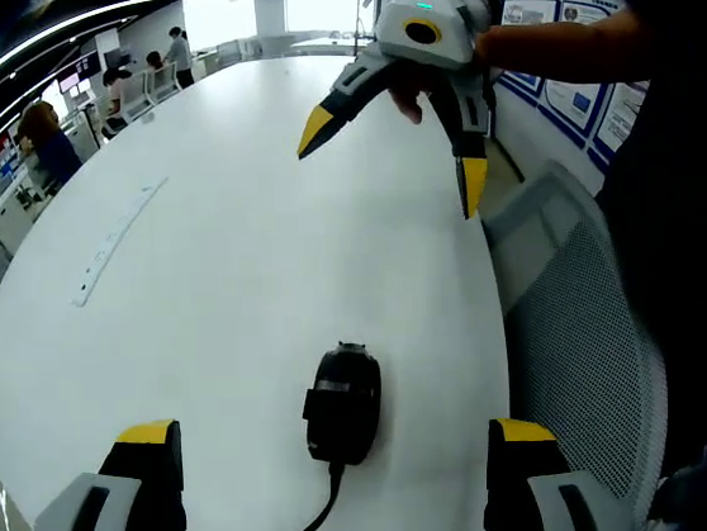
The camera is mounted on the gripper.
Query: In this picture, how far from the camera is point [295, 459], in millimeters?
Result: 184
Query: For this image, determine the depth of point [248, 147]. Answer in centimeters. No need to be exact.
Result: 49
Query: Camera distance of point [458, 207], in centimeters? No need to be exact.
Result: 40
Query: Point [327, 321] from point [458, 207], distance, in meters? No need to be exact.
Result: 0.28
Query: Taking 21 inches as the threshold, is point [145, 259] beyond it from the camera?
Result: no
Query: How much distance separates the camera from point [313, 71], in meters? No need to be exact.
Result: 0.97
